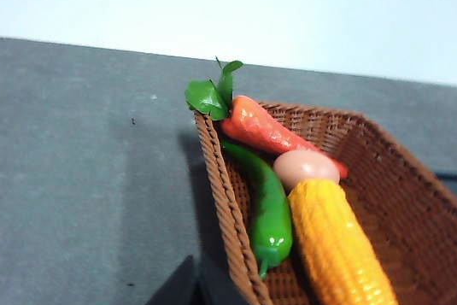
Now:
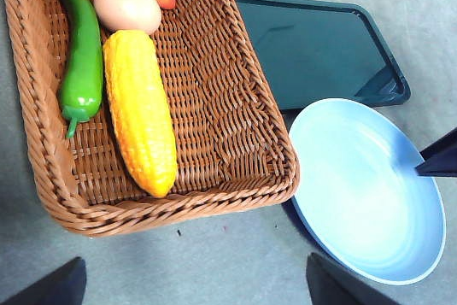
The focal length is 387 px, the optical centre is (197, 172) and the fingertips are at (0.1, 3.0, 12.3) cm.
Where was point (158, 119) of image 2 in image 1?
[366, 257]
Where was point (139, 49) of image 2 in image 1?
[330, 191]
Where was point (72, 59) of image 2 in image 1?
[259, 206]
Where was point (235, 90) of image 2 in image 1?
[446, 239]
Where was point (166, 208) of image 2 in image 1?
out of view
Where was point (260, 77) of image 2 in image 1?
out of view
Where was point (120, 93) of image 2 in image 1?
[315, 231]
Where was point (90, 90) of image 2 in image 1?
[280, 231]
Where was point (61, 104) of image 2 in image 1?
[251, 244]
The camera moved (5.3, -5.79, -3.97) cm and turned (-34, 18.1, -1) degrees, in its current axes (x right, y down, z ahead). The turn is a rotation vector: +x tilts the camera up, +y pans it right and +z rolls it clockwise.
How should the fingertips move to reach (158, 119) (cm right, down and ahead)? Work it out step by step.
Same point in image 1: (366, 257)
Lens distortion: small
With the camera's turn undone = (366, 257) rotated by (34, -18.1, 1) degrees = (236, 21)
Disparity in y = 21 - 119 = -98 px
Pixels from centre = 21 - 172 = -151 px
Depth = (focal length × move down - pixels from centre × move ahead) / disparity = (387 × (-5.79) - (-151) × (-3.97)) / (-98) = (-2240.73 - 599.47) / (-98) = -2840.2 / (-98) = 29.0 cm
Right of the camera = (x - centre x) × depth / focal length = (158 - 197) × 29.0 / 387 = -2.9 cm
Down from the camera = (y - centre y) × depth / focal length = (119 - 172) × 29.0 / 387 = -4.0 cm
Offset = (right, down, depth) - fingertips = (-2.9, -4.0, 29.0) - (0.1, 3.0, 12.3) = (-3.0, -7.0, 16.7) cm
Between the fingers? no
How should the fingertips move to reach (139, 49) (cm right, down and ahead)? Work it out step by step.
Same point in image 1: (330, 191)
Lens distortion: small
With the camera's turn undone = (330, 191) rotated by (34, -18.1, 1) degrees = (212, -56)
Disparity in y = -56 - 49 = -105 px
Pixels from centre = -56 - 172 = -228 px
Depth = (focal length × move down - pixels from centre × move ahead) / disparity = (387 × (-5.79) - (-228) × (-3.97)) / (-105) = (-2240.73 - 905.16) / (-105) = -3145.89 / (-105) = 30.0 cm
Right of the camera = (x - centre x) × depth / focal length = (139 - 197) × 30.0 / 387 = -4.5 cm
Down from the camera = (y - centre y) × depth / focal length = (49 - 172) × 30.0 / 387 = -9.5 cm
Offset = (right, down, depth) - fingertips = (-4.5, -9.5, 30.0) - (0.1, 3.0, 12.3) = (-4.6, -12.5, 17.7) cm
Between the fingers? no
